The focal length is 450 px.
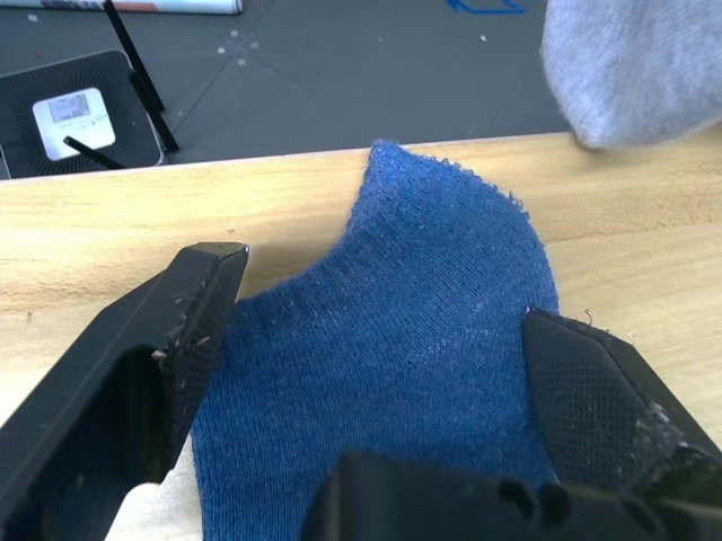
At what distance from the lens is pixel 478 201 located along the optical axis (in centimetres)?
11.7

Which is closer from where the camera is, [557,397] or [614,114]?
[557,397]

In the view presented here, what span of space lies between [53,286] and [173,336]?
0.066 meters

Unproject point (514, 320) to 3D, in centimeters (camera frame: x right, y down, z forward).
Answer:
(3.8, 1.2, 10.5)

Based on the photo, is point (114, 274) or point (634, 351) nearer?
point (634, 351)

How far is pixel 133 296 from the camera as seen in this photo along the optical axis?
7.0cm

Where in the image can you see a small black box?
(73, 113)

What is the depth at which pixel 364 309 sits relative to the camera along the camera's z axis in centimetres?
10.3

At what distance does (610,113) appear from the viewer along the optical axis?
0.124 meters

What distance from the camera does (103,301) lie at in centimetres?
10.6

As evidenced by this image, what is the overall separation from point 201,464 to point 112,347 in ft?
0.136

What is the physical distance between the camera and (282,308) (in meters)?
0.100

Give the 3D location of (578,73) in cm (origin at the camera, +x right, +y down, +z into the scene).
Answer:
(6.4, -5.7, 12.5)

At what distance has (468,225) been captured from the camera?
11.3 cm

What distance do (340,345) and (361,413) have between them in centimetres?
1.5

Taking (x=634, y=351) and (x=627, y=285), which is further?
(x=627, y=285)

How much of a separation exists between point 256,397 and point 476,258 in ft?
0.201

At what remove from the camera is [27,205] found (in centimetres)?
10.8
